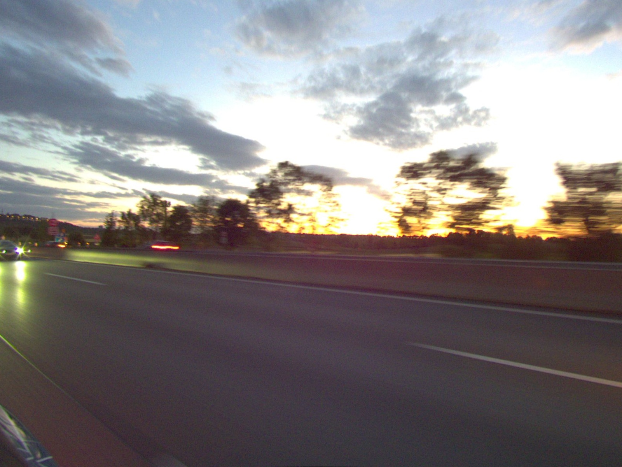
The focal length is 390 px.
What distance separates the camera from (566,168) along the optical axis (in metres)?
26.7

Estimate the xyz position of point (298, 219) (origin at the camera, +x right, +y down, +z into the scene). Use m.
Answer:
(-1.35, -1.52, 43.33)

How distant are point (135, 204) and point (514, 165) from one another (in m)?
59.9

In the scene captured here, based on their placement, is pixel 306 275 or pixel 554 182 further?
pixel 554 182

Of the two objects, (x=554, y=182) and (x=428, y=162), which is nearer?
(x=554, y=182)

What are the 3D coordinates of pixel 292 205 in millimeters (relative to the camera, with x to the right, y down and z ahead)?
(-2408, -3464, 49451)

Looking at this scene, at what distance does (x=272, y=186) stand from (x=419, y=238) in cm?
2081

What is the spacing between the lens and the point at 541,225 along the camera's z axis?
1109 inches

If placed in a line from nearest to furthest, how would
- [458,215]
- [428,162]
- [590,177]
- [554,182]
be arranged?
[590,177], [554,182], [458,215], [428,162]

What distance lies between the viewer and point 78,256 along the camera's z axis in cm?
2756

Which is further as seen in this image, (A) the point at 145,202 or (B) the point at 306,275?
(A) the point at 145,202

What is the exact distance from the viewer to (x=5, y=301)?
966 centimetres

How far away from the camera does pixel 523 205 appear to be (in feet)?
95.8

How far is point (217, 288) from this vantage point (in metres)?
11.6

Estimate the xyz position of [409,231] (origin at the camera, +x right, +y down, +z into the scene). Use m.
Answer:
(8.88, -0.17, 34.73)

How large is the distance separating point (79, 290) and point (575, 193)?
101 ft

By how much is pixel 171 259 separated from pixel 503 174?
84.6ft

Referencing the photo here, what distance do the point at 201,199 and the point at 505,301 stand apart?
54075 mm

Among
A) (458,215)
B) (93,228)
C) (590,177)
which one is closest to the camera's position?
(590,177)

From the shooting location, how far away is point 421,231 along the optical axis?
34381 mm

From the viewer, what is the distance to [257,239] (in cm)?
4987

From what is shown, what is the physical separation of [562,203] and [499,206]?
447cm

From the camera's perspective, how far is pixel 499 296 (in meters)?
8.50
